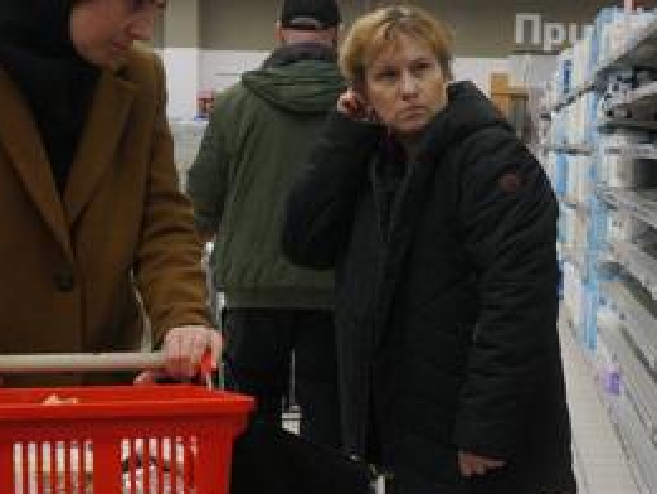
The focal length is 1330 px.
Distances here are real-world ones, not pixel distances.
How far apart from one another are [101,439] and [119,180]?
2.67 ft

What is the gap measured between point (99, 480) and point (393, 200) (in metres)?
1.32

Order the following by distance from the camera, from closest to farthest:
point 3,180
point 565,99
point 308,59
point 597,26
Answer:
1. point 3,180
2. point 308,59
3. point 597,26
4. point 565,99

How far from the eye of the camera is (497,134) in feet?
8.97

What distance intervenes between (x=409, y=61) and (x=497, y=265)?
0.47 m

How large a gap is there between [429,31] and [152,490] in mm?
1438

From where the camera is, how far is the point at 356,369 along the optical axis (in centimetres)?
289

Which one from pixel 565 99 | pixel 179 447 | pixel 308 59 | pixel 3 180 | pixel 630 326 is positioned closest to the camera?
pixel 179 447

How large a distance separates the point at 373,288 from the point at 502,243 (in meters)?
0.33

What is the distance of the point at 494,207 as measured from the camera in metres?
2.67

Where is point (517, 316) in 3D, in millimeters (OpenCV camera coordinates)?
(376, 137, 2635)

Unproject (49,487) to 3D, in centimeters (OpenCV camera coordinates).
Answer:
(-34, 29, 164)

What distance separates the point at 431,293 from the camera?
277cm

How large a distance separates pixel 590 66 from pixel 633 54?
2.73 meters

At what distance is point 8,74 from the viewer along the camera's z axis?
2202mm

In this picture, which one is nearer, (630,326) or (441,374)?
(441,374)

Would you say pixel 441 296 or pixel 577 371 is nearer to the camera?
pixel 441 296

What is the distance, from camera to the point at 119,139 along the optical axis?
2.33m

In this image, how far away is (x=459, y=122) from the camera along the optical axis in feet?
9.02

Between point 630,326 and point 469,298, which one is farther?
point 630,326

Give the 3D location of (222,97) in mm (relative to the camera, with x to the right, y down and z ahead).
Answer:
(-330, -472, 4381)

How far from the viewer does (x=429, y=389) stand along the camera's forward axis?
9.09 feet

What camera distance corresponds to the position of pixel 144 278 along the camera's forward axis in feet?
7.74
